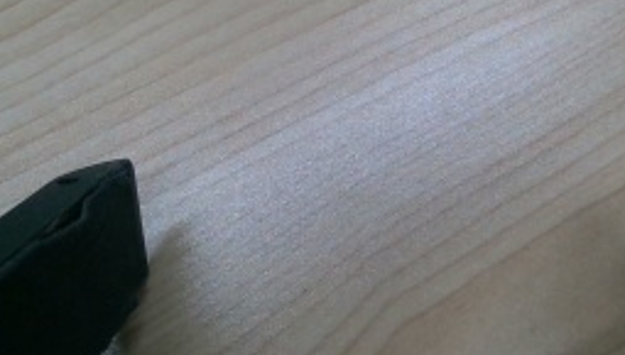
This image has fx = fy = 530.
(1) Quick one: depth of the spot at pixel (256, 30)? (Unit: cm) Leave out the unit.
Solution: 12.0
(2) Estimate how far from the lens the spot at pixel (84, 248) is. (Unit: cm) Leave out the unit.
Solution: 7.3
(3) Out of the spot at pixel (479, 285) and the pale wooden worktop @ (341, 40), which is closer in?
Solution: spot at pixel (479, 285)
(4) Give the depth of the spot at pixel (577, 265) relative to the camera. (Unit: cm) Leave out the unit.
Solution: 9.5
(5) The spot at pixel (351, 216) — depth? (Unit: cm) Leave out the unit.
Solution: 10.2
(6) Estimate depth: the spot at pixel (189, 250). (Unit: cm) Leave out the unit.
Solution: 10.1
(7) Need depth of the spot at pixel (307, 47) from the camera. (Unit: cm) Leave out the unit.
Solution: 11.8
